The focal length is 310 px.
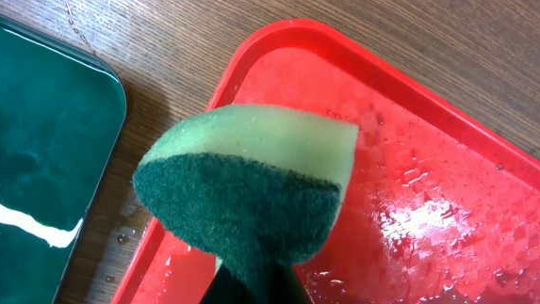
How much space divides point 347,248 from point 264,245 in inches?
7.24

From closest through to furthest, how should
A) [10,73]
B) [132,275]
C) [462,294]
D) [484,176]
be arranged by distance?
[10,73], [132,275], [484,176], [462,294]

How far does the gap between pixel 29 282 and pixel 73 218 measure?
2.28 inches

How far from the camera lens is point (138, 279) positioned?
0.709 ft

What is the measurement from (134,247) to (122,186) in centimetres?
4.5

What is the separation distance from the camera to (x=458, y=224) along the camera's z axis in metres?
0.253

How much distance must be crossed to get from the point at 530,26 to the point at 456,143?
100 millimetres

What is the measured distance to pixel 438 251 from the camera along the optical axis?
0.839ft

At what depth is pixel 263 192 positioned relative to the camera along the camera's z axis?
0.242ft

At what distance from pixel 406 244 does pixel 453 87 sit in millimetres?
127

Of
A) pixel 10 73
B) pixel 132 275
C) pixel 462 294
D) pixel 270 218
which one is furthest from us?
pixel 462 294

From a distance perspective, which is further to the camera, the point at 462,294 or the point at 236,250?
the point at 462,294

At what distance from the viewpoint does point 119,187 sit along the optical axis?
0.204 metres

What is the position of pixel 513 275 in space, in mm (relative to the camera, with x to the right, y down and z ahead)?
(215, 109, 274)

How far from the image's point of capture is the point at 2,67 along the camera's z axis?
0.577 feet

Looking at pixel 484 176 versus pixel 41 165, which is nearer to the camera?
pixel 41 165

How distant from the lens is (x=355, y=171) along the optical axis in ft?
0.750

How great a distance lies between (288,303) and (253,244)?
18mm

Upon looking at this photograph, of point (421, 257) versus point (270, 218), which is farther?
point (421, 257)

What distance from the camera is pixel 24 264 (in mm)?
200

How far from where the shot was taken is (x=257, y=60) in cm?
20.2

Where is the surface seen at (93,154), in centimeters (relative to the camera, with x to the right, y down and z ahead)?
(-11.5, 0.2, 19.4)

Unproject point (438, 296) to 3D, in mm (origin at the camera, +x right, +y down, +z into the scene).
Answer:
(146, 126, 266)
